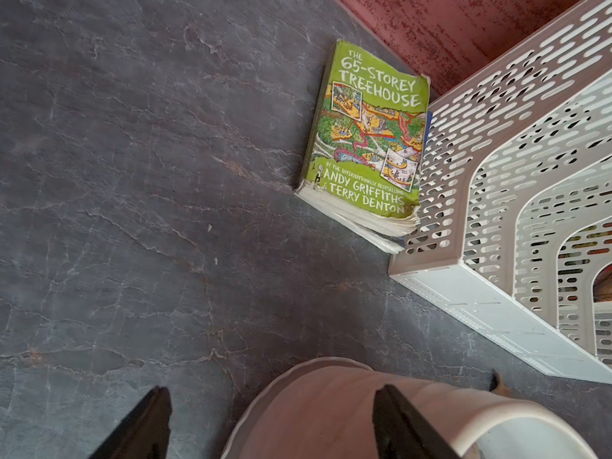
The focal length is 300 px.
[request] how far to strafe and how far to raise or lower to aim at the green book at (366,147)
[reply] 10.4 centimeters to the right and 1.3 centimeters up, roughly.
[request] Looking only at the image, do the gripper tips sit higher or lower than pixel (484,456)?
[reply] The gripper tips are higher in the image.
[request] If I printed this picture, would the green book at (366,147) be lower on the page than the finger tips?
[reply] No.
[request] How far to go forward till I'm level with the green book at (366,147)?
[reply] 27.3 centimeters from the fingertips.
